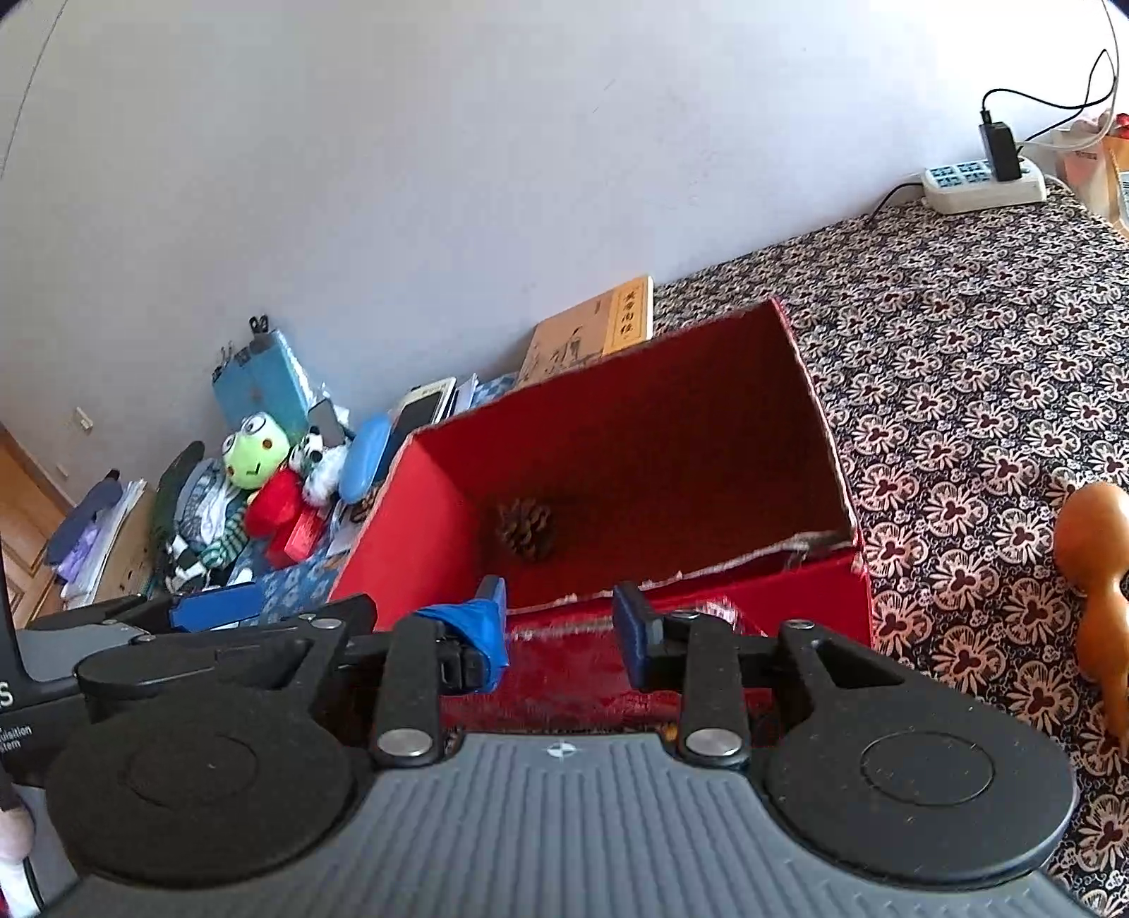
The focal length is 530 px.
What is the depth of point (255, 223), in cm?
67.2
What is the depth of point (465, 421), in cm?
38.7
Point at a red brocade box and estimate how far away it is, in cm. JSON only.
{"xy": [684, 467], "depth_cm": 38.5}
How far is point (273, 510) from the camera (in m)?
0.674
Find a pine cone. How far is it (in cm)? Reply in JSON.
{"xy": [523, 524], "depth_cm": 40.1}
